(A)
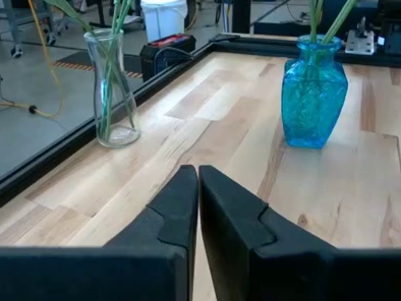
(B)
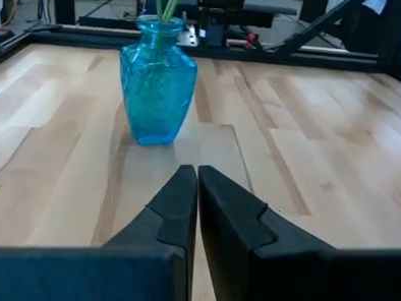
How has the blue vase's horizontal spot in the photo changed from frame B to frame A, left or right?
right
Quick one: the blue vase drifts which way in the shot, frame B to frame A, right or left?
right
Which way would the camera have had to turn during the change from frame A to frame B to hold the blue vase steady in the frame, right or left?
left
